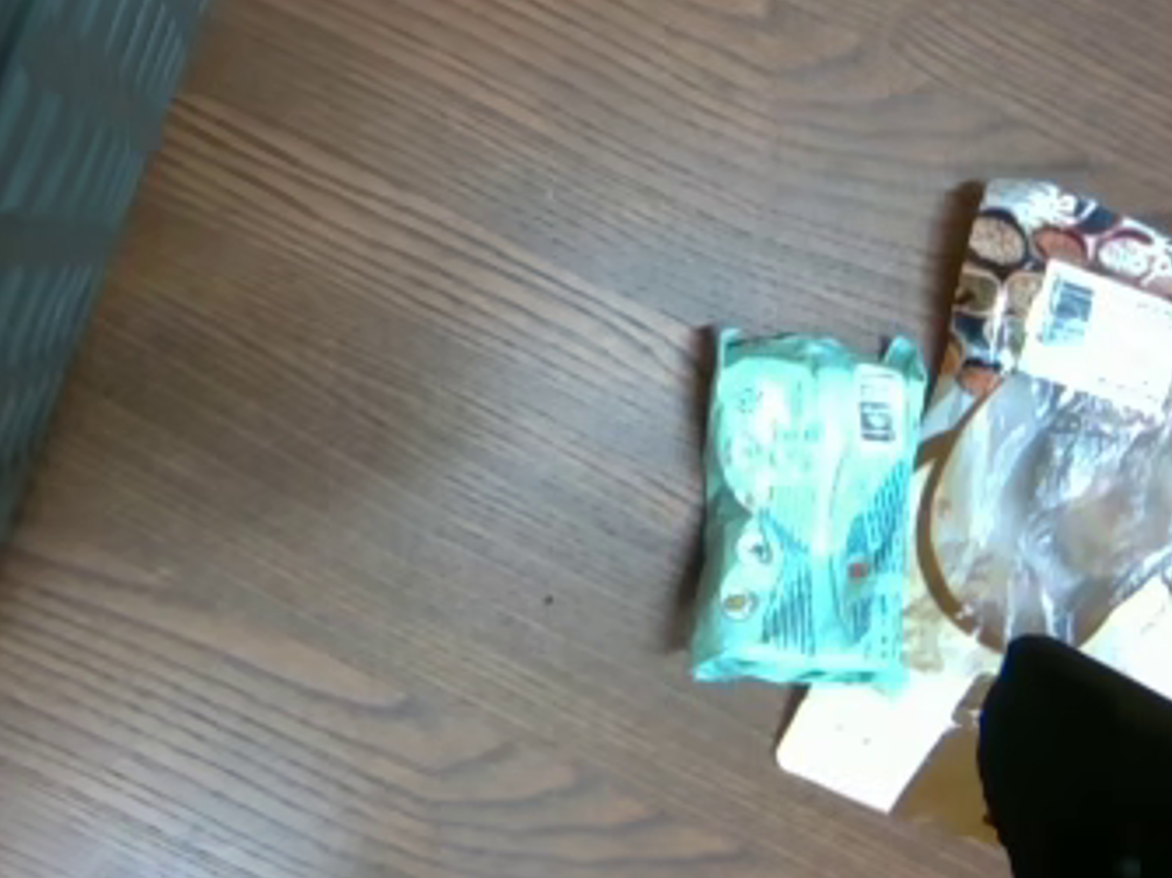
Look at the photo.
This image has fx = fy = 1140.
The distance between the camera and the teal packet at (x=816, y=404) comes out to 389 mm.
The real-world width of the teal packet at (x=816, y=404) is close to 70 mm.
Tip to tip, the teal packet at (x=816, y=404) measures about 115 mm.
